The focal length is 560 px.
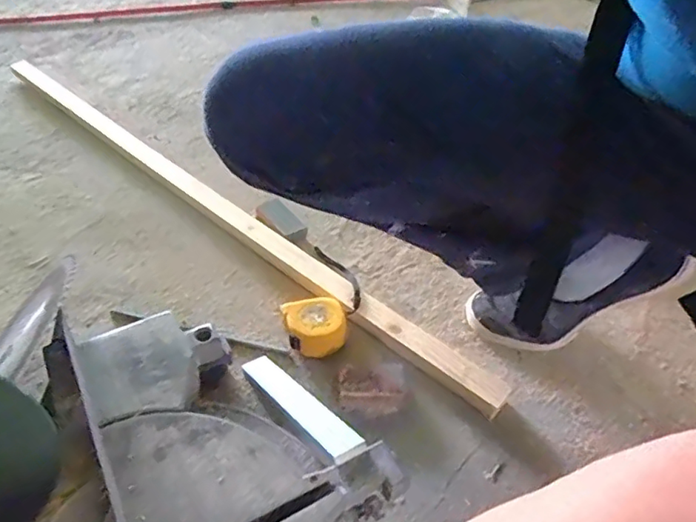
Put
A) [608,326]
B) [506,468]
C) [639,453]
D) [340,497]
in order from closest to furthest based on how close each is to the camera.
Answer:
[639,453] → [340,497] → [506,468] → [608,326]

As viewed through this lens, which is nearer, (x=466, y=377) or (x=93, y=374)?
(x=93, y=374)

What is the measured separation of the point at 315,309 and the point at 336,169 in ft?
0.773

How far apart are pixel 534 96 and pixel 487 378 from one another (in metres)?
0.327

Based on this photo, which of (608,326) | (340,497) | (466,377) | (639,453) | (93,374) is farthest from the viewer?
(608,326)

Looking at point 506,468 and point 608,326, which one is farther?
point 608,326

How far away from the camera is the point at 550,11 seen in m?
1.496

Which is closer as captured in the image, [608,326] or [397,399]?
[397,399]

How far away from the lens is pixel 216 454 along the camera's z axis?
0.453m

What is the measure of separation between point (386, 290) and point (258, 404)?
0.784 ft

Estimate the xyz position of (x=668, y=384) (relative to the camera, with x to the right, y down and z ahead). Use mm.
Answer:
(348, 134, 668)

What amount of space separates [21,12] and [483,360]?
1.485 metres

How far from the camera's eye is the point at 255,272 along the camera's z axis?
2.466 feet

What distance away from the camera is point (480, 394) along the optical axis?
63.7cm

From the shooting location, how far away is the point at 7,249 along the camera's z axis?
743mm

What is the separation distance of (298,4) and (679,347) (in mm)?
1227

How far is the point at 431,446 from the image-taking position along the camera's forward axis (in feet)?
1.959

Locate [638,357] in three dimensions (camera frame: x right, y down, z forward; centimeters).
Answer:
(33.0, 10.9, 69.3)

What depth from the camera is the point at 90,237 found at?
2.498 feet

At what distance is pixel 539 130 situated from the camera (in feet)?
1.546

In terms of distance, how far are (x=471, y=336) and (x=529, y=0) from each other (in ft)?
3.879

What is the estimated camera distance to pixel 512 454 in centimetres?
59.2

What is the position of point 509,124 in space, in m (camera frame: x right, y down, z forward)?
(0.131, -0.113, 0.471)
